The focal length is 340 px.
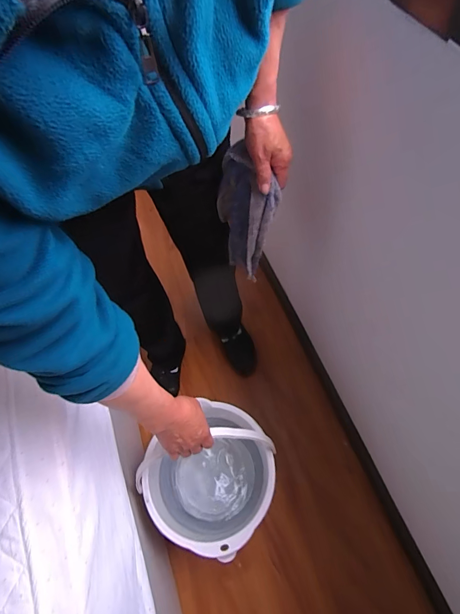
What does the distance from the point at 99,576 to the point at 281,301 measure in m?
0.82

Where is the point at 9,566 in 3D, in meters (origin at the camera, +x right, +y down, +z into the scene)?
(-0.280, 0.328, 0.433)

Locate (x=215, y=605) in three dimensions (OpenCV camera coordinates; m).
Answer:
(-0.032, 0.680, 0.779)

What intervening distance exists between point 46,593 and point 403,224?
0.70 m

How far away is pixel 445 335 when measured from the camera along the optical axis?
52.4 centimetres

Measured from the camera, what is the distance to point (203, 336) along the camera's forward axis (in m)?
1.09

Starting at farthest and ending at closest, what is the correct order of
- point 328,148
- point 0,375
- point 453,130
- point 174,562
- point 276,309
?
point 276,309 > point 174,562 > point 328,148 > point 0,375 > point 453,130

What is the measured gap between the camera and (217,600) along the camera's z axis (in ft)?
2.57

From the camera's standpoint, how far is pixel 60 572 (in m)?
0.43

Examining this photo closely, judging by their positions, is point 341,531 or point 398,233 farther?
point 341,531

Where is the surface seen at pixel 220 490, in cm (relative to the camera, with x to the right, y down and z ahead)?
(-2.3, 41.9, 77.9)

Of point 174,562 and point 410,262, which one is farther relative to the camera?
point 174,562

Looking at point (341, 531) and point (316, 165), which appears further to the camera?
point (341, 531)

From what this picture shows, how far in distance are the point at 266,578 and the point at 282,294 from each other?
0.74 meters

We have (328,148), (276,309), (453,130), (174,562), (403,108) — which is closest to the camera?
(453,130)

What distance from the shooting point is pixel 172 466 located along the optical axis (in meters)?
0.80

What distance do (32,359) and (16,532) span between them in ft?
1.07

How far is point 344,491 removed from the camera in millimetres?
872

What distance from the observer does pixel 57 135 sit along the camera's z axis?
0.566 ft

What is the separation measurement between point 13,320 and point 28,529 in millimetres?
371

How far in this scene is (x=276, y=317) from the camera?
1.11 meters

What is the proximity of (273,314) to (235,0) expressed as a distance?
939mm

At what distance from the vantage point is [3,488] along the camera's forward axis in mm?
475
